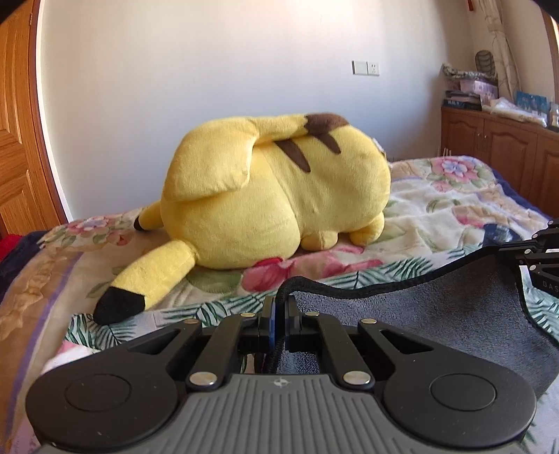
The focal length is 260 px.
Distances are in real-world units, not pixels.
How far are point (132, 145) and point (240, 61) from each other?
0.707m

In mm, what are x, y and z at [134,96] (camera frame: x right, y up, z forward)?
(-762, 750, 1016)

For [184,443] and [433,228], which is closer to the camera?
[184,443]

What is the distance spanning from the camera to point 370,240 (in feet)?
1.395

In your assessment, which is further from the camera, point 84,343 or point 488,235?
point 488,235

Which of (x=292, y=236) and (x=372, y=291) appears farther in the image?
(x=292, y=236)

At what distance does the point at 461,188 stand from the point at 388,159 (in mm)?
922

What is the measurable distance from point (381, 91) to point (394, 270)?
1338 millimetres

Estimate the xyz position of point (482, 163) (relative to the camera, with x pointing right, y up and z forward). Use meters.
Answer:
(0.690, 0.272, 0.673)

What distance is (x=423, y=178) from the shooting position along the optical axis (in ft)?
2.102

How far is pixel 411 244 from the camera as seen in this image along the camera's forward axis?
0.399 metres

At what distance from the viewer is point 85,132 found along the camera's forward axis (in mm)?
1030

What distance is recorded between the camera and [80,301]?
0.309 m

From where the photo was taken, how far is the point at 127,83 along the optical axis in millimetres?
972

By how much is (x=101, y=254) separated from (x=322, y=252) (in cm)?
42.5

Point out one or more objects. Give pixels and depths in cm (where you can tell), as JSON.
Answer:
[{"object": "wooden cabinet", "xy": [496, 150], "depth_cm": 96.9}, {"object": "wooden door", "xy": [17, 140]}, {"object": "floral bedspread", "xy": [437, 210], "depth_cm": 49.9}, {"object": "large yellow plush toy", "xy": [276, 196], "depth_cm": 36.0}, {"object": "dark grey towel", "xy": [437, 314], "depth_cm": 17.7}]

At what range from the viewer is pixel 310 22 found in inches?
38.79

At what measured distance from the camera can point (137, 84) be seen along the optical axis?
0.989m
